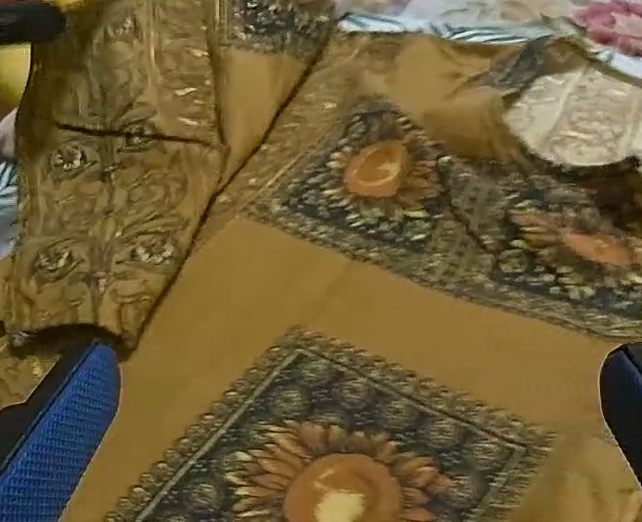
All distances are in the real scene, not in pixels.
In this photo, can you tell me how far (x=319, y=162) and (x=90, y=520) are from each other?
0.613ft

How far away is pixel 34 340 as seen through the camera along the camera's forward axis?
0.741 feet

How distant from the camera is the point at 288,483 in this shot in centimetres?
17.1

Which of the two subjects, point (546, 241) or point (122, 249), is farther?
point (122, 249)

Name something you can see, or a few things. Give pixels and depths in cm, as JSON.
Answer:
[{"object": "shirt", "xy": [376, 269], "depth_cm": 22.4}]

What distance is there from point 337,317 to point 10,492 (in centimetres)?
15.0

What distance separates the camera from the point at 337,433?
0.590 feet

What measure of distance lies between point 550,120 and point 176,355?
0.21 metres

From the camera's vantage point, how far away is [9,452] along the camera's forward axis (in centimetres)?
7.6

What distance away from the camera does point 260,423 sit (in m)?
0.19

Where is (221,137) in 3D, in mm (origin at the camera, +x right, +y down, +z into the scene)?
(-50, -61, 287)

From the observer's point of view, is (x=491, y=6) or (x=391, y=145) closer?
(x=391, y=145)

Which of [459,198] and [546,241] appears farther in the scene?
[459,198]

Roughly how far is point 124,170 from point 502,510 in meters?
0.22

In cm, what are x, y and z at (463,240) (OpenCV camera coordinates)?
(5.4, -0.7, 22.1)

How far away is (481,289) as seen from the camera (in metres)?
0.21

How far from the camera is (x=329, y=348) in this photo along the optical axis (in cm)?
20.3

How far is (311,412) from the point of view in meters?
0.19
